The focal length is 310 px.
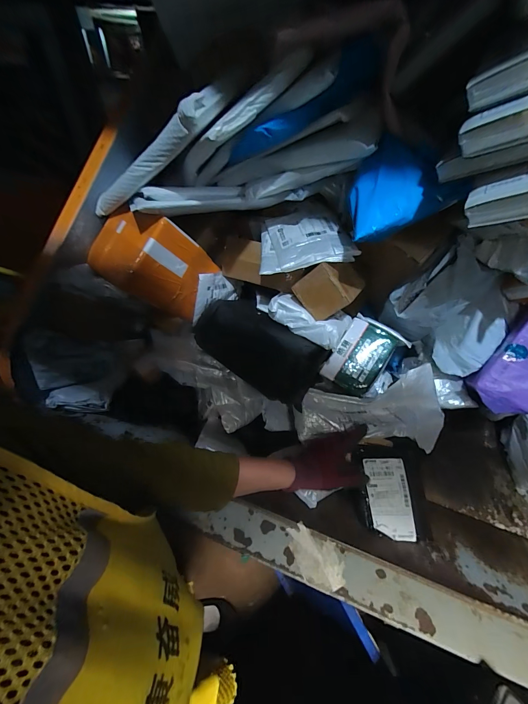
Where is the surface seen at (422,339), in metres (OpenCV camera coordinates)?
(0.349, -0.026, 0.669)

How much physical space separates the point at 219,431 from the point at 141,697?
410mm

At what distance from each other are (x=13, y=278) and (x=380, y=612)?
1594mm

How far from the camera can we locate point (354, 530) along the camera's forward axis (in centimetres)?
48.5

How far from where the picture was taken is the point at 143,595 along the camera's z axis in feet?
0.80

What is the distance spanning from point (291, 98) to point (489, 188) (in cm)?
29.9

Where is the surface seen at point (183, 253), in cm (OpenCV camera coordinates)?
(-16.4, -20.1, 62.2)

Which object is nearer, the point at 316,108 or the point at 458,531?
the point at 316,108

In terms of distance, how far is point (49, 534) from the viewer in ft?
0.66

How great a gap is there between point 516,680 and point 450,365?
45.8cm

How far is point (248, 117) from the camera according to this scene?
1.393 ft

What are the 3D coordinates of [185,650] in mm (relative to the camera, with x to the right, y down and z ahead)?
(-65, 246, 252)

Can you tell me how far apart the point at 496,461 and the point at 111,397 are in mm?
837

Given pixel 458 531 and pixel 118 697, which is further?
pixel 458 531

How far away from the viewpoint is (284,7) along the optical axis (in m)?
0.49

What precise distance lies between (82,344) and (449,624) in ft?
2.40

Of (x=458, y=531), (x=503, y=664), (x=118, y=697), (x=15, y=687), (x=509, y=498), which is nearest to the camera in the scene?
(x=15, y=687)

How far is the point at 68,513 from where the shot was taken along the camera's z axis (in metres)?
0.22

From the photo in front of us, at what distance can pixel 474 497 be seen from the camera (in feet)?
2.03

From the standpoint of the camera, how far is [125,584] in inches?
9.17

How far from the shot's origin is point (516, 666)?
38.8 centimetres

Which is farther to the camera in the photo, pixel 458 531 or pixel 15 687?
pixel 458 531

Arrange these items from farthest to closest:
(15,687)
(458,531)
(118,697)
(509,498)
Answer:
(509,498)
(458,531)
(118,697)
(15,687)
